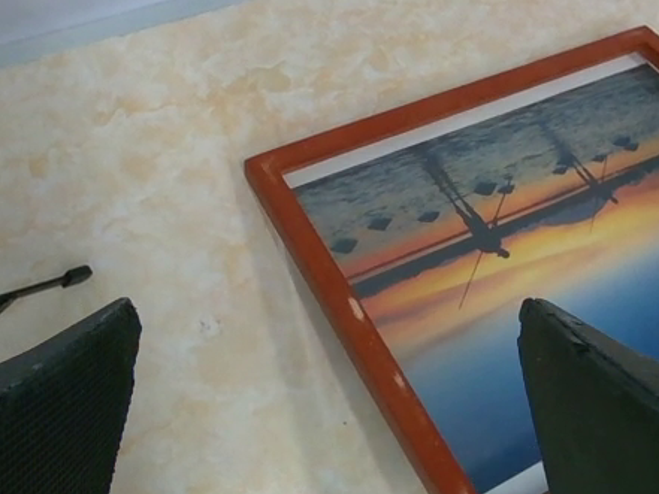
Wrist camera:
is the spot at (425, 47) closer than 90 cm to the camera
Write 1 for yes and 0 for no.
1

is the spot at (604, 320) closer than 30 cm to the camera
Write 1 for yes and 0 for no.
0

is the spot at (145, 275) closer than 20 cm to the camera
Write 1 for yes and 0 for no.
0

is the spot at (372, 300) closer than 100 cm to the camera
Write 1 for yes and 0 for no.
1

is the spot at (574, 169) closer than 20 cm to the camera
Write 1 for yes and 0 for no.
0

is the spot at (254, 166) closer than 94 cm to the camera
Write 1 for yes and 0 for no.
1

